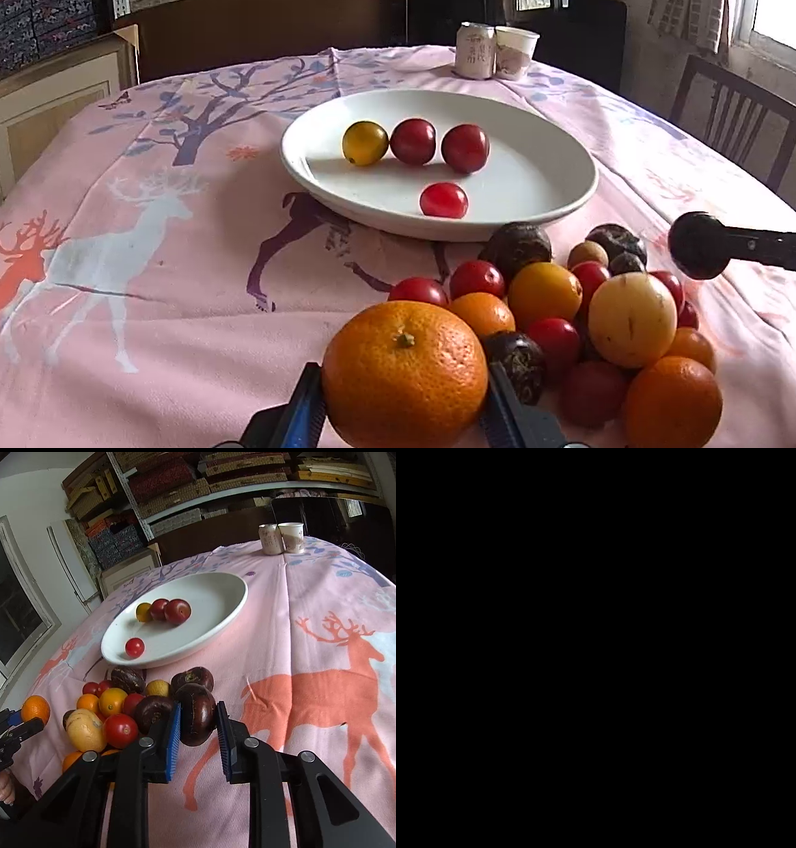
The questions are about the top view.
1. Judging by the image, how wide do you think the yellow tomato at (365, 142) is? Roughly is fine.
I'd estimate 4 centimetres.
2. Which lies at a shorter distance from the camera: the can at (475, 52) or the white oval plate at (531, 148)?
It's the white oval plate.
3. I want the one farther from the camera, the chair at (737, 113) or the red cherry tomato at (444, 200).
The chair is deeper.
